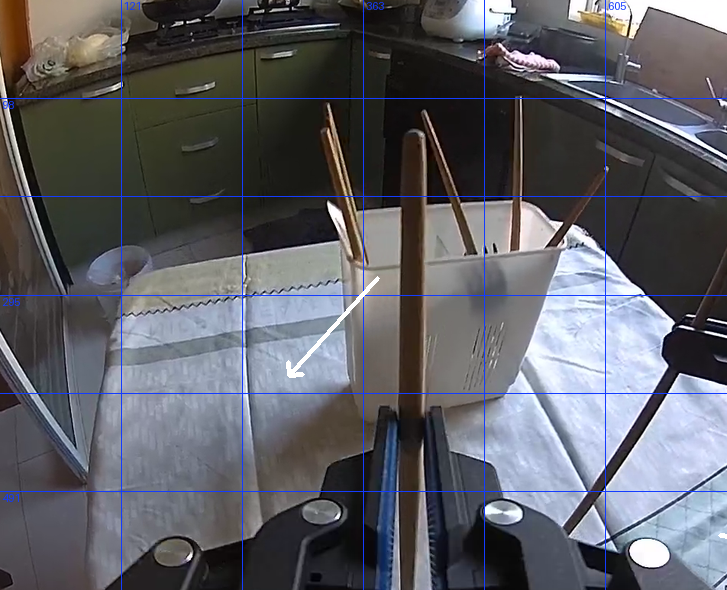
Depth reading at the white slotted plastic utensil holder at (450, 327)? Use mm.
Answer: 308
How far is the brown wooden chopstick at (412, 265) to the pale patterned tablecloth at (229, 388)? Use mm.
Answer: 318
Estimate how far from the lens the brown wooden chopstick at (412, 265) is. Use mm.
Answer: 112
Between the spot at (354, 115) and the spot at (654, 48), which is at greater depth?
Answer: spot at (354, 115)
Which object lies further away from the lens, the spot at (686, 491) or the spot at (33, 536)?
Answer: spot at (33, 536)
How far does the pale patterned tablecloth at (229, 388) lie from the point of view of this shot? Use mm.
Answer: 390
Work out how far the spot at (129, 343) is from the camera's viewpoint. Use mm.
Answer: 426
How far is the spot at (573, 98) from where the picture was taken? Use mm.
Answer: 933
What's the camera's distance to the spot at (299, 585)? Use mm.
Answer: 62
